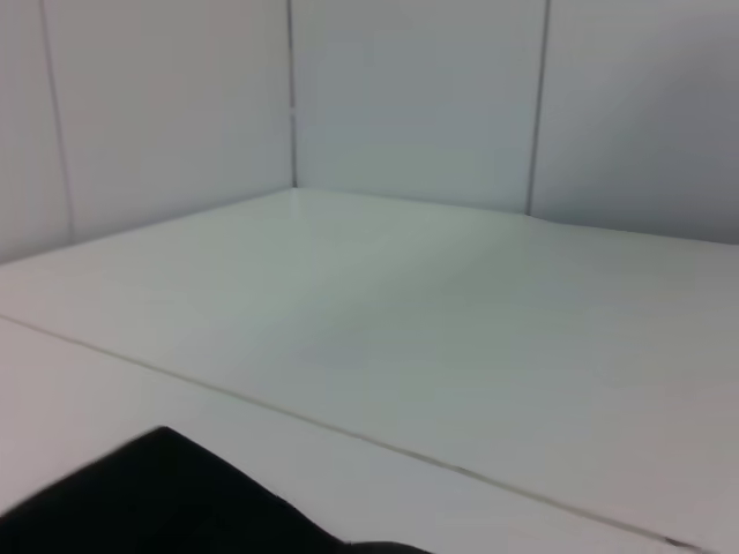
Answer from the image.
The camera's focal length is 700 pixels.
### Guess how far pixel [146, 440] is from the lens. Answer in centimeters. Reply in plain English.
Pixel [146, 440] is at a depth of 42.0 centimeters.

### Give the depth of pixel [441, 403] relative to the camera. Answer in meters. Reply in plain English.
The camera is separated from pixel [441, 403] by 0.467 meters.

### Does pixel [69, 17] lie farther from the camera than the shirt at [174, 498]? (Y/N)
Y

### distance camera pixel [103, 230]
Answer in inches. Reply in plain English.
Pixel [103, 230] is at a depth of 35.4 inches.

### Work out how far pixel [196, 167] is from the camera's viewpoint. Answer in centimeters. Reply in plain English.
Pixel [196, 167] appears at a camera distance of 99.7 centimeters.

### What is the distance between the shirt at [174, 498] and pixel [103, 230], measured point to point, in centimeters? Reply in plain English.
The shirt at [174, 498] and pixel [103, 230] sit about 61.1 centimeters from each other.

